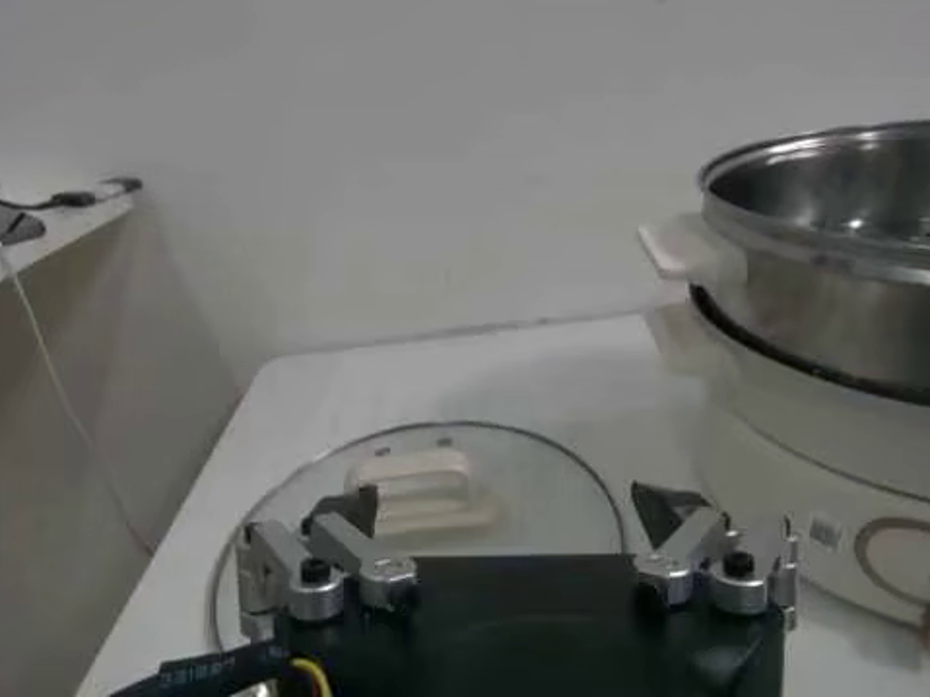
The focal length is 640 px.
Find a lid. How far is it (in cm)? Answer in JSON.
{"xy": [488, 492], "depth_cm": 44.2}
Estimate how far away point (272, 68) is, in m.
0.627
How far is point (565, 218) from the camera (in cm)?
69.5
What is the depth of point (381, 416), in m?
0.606
